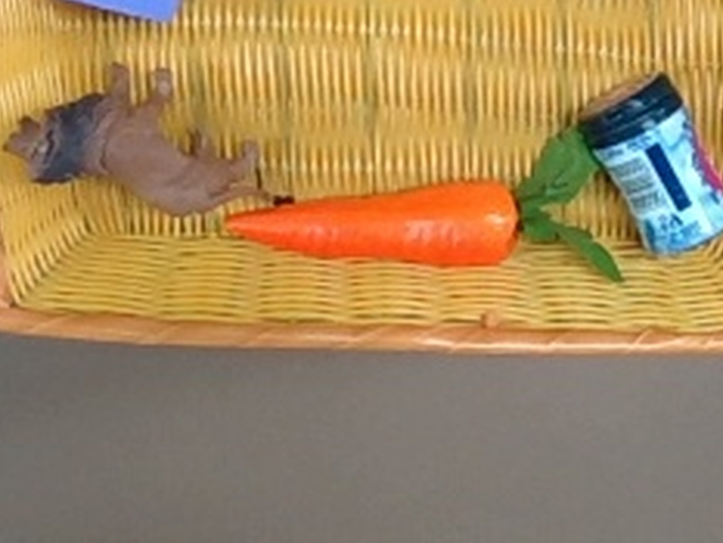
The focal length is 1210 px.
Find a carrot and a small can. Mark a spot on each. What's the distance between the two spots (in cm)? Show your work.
Carrot: pixel (454, 221), depth ≈ 58.0 cm
Small can: pixel (640, 131), depth ≈ 55.9 cm
Gap in the image plane ≈ 9.6 cm
Depth gap = 58.0 - 55.9 = 2.1 cm
Straight-line distance = √(gap in the image plane² + depth gap²) = √(9.6² + 2.1²) = 9.8 cm
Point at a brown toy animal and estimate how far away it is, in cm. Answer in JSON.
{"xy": [103, 131], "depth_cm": 55.3}
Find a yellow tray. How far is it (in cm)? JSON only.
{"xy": [392, 23], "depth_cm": 59.6}
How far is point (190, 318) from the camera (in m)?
0.56
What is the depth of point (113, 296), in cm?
56.8
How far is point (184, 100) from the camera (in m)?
0.60
